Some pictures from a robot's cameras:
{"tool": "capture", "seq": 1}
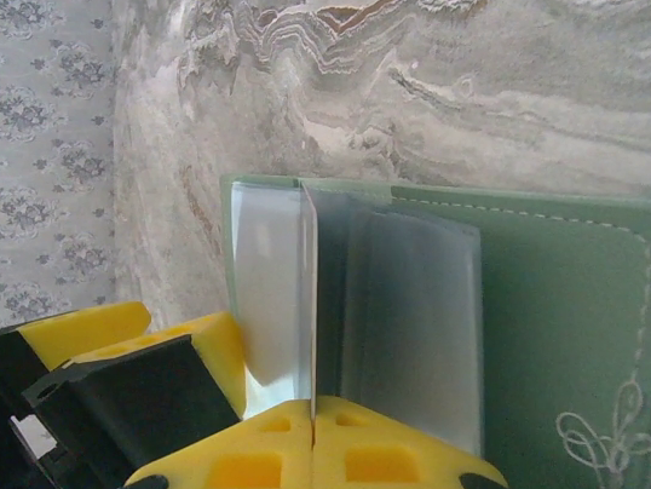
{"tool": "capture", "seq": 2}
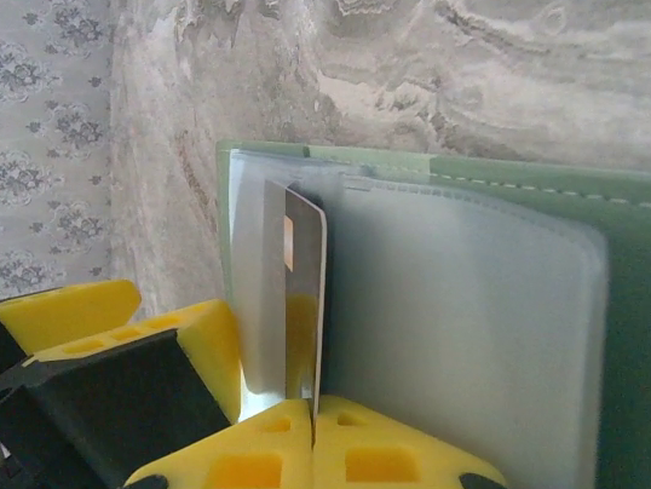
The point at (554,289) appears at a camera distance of 0.064 meters.
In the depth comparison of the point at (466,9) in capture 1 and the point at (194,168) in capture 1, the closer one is the point at (466,9) in capture 1.
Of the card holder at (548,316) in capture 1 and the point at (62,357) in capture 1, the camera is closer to the card holder at (548,316) in capture 1.
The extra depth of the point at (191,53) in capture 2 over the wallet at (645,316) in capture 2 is 0.169 meters.
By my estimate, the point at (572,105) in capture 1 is 0.076 meters from the camera.
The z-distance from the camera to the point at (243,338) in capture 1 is 0.173 meters.
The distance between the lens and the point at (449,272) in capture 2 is 0.080 meters.
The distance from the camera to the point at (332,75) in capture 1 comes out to 0.136 meters.
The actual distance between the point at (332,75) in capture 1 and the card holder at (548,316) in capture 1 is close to 0.090 meters.
